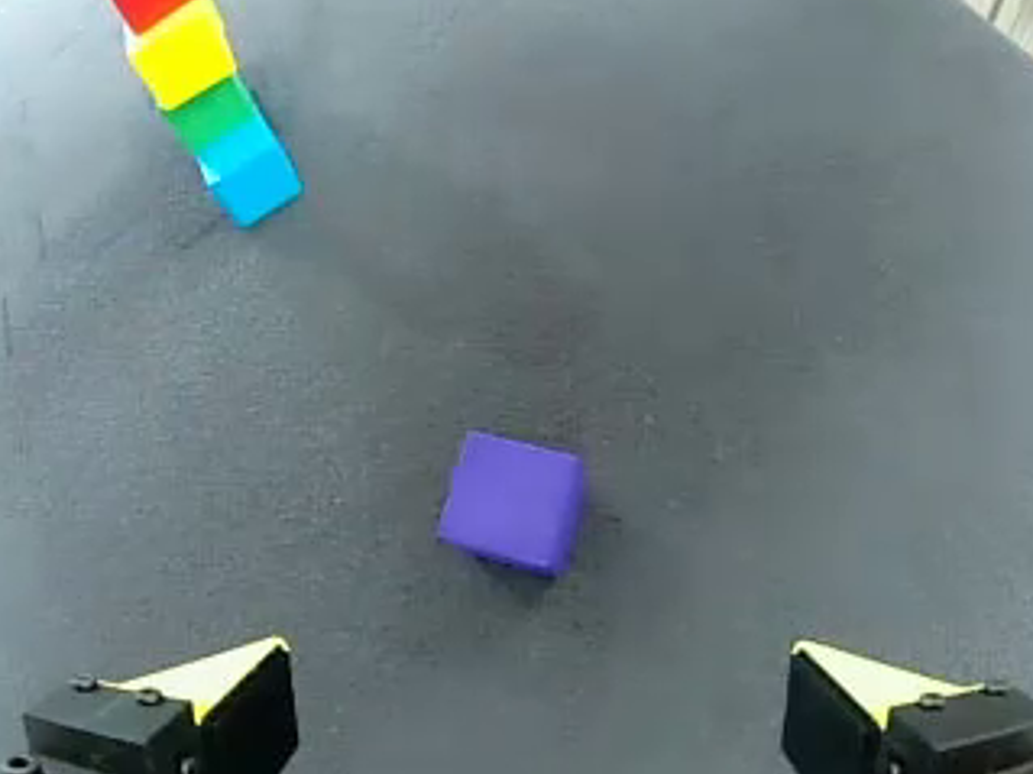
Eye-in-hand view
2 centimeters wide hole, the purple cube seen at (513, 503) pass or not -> no
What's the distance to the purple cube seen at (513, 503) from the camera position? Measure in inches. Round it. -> 7 inches
